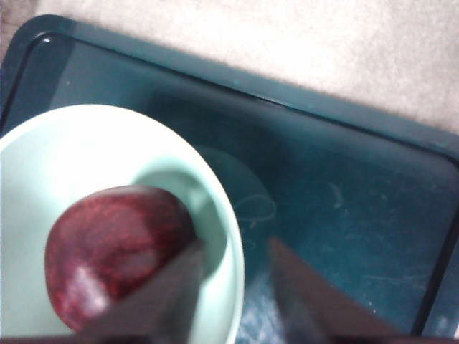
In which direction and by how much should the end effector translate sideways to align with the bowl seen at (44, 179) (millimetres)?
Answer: 85 mm left to line up with the bowl seen at (44, 179).
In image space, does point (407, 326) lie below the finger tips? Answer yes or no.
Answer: Yes.
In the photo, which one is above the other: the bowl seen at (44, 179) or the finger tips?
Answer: The bowl seen at (44, 179) appears above the finger tips in the photo.
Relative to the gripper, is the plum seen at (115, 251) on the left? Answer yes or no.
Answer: Yes.
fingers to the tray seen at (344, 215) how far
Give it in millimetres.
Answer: Looks like 58 mm.
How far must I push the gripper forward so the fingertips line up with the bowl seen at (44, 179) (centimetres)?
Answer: 2.7 cm along the approach axis.
